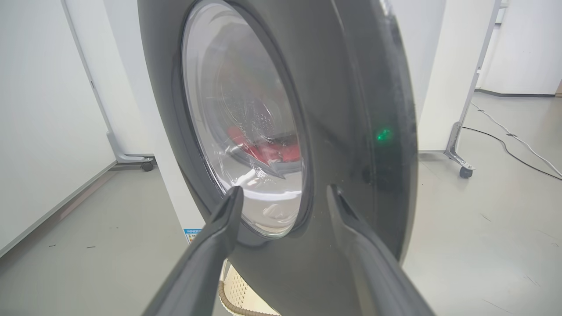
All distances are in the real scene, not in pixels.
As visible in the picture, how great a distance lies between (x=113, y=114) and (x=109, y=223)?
47.3 centimetres

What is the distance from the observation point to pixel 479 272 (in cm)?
54.6

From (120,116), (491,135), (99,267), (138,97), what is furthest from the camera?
(491,135)

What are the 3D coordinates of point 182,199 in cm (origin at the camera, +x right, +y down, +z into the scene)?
(-23.5, 11.3, 51.4)

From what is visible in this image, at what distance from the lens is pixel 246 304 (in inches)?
19.18

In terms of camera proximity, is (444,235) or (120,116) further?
(120,116)

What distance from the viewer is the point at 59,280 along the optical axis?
1.821 feet

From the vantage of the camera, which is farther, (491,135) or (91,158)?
(491,135)

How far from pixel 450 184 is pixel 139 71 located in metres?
1.13

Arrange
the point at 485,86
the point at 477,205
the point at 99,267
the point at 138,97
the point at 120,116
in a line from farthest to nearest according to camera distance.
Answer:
the point at 485,86 > the point at 120,116 > the point at 477,205 > the point at 99,267 > the point at 138,97

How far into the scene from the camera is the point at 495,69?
224.8 cm

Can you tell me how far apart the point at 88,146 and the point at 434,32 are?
116.2 centimetres

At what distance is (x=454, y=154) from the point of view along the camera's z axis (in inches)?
39.97

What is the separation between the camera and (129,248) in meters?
0.65

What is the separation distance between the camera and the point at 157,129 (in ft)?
1.43

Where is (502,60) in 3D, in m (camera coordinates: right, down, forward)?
(2.337, -0.975, 2.158)

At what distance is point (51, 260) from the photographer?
0.61 metres

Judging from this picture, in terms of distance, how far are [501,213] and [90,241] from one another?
1.40 m

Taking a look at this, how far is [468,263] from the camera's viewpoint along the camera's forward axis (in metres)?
0.57

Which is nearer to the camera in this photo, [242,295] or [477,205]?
[242,295]

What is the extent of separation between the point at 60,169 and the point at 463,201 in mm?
1484

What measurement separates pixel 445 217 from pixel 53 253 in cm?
128.9

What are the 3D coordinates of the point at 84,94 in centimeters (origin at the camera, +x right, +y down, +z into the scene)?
(-77.6, -23.2, 81.7)
